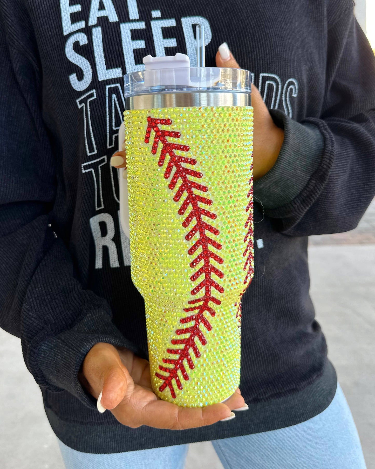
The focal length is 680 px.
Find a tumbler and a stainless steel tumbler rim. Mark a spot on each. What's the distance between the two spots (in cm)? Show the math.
Tumbler: at (190, 220), depth: about 52.5 cm
Stainless steel tumbler rim: at (188, 99), depth: about 51.0 cm
Gap in the image plane: about 9.1 cm
Depth gap = 52.5 - 51.0 = 1.5 cm
Distance = sqrt(gap in the image plane^2 + depth gap^2) = sqrt(9.1^2 + 1.5^2) = 9.2 cm
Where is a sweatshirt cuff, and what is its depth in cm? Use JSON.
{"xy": [75, 352], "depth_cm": 59.7}
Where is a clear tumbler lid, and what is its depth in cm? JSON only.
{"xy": [183, 78], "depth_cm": 50.7}
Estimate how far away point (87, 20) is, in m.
0.671
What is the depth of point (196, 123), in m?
0.513
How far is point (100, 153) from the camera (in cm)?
69.5
